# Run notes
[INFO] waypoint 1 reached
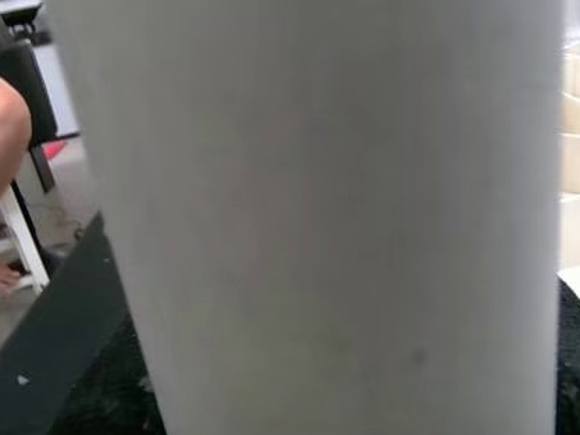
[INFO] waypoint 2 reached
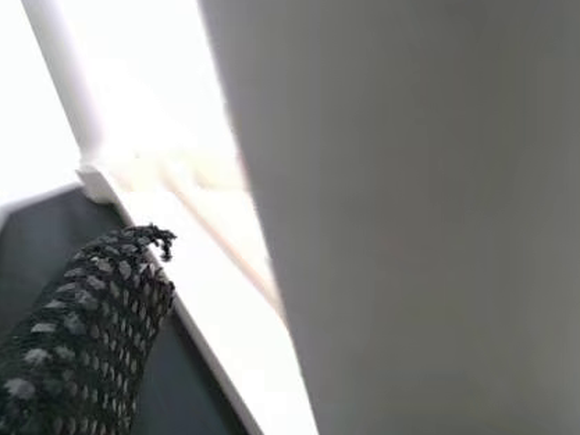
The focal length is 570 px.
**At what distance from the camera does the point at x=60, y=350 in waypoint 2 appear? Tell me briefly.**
The point at x=60, y=350 in waypoint 2 sits about 6.4 centimeters away.

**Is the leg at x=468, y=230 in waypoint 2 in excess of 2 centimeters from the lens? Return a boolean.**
True

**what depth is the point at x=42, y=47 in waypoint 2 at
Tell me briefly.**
About 46.9 centimeters.

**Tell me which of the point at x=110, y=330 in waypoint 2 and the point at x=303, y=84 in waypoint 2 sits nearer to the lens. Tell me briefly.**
the point at x=303, y=84 in waypoint 2

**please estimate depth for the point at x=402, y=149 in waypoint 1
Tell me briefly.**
That's 5.0 centimeters.

